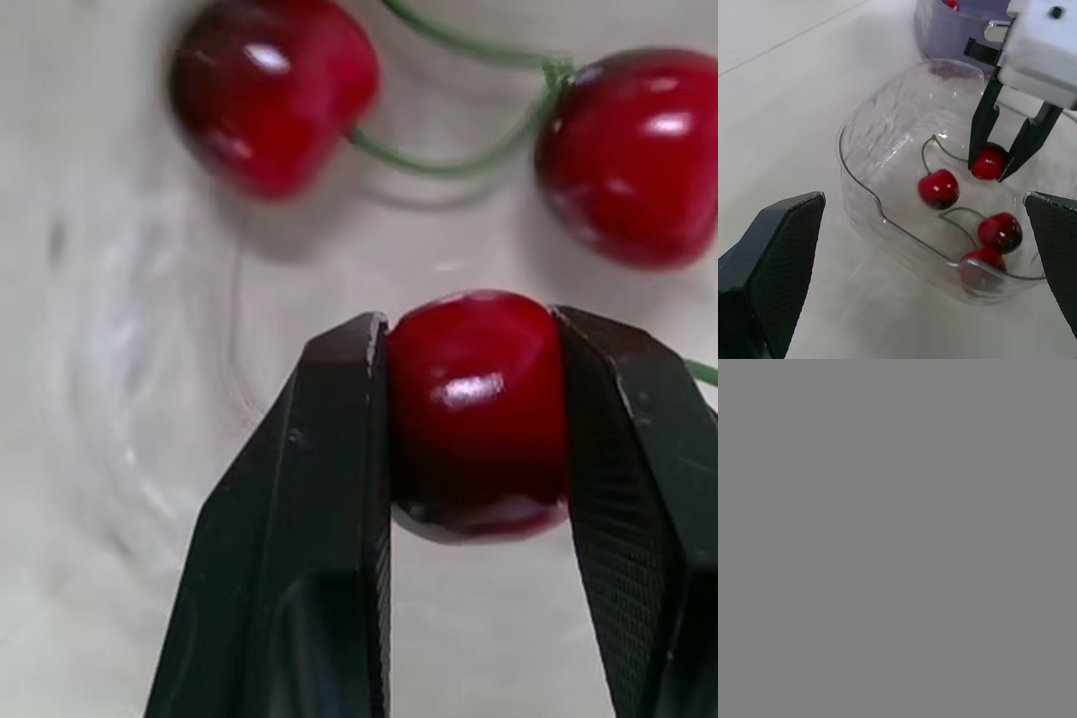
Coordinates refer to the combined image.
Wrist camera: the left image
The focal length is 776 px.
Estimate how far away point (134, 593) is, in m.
0.140
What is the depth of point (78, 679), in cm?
14.1
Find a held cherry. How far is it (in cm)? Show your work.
Pixel: (477, 411)
Edges: (472, 293), (483, 539)
Size in pixels = √((483 - 472)² + (539 - 293)²) = 246 px
Physical size ≈ 2.9 cm
Depth = focal length × physical size / size in pixels = 776 × 2.9 / 246 = 9.1 cm
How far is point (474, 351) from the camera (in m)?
0.088
